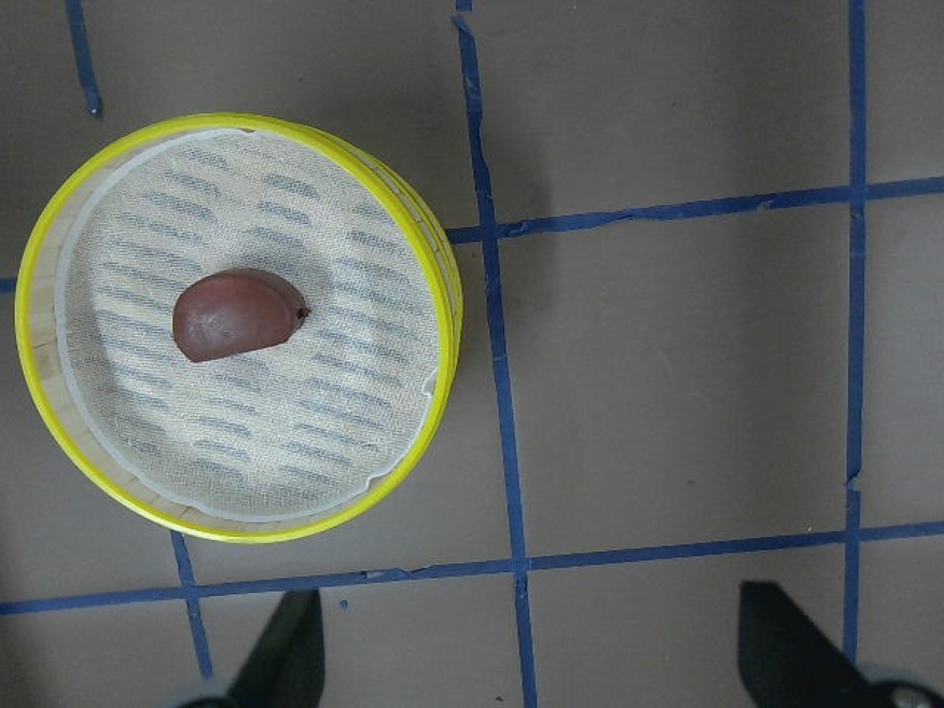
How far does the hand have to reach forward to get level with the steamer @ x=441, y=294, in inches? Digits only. 7.3
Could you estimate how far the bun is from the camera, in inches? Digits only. 13.8
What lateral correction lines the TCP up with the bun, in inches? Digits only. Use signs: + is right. -5.3
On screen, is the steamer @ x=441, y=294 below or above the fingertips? above
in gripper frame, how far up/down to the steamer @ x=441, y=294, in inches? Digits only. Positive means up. 2.6
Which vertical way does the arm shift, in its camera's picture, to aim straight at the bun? up
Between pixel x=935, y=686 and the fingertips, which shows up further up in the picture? the fingertips
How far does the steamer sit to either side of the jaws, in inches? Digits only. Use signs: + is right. -1.1
